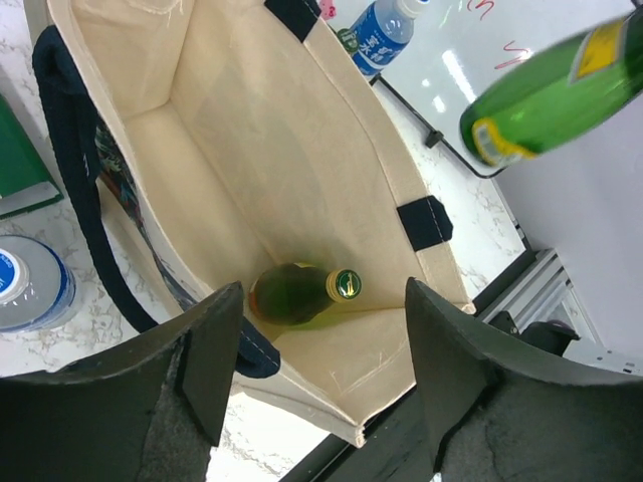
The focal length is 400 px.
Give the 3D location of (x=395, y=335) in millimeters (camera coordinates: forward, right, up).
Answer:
(293, 51, -70)

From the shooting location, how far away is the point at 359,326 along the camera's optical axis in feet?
1.08

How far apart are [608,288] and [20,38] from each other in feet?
3.19

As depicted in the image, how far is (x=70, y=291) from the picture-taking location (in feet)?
0.92

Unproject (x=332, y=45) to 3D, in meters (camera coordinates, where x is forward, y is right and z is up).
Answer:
(0.281, 0.003, 0.141)

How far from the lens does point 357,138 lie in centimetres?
31.1

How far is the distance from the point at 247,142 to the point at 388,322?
23.4cm

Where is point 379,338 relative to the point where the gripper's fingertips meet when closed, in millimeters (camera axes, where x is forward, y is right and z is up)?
(146, 41, -54)

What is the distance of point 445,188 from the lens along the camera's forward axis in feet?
2.21

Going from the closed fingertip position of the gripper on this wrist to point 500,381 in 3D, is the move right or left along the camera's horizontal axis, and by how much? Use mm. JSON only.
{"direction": "right", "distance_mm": 32}

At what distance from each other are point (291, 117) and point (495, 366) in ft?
1.02

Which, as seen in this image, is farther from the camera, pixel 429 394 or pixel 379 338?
pixel 379 338

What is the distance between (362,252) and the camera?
35.2 cm

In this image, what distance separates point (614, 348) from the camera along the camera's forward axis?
0.79 metres

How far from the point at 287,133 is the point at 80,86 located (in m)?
0.19

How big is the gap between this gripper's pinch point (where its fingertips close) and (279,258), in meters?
0.33

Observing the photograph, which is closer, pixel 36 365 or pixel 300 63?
pixel 300 63

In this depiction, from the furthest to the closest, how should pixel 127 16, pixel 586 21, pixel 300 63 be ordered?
pixel 586 21 > pixel 300 63 > pixel 127 16

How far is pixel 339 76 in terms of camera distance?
0.29 m

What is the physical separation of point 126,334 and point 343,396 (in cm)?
27.3

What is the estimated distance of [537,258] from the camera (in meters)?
0.78

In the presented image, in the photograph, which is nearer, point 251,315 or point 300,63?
point 300,63

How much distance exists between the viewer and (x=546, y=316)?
2.409 feet

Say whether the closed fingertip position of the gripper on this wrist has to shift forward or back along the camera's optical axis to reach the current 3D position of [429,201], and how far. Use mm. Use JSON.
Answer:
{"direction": "forward", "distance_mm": 147}

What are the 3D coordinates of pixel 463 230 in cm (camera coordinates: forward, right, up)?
(67.5, 23.4, 2.0)

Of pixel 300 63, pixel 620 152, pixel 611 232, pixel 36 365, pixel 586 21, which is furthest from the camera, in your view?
pixel 611 232
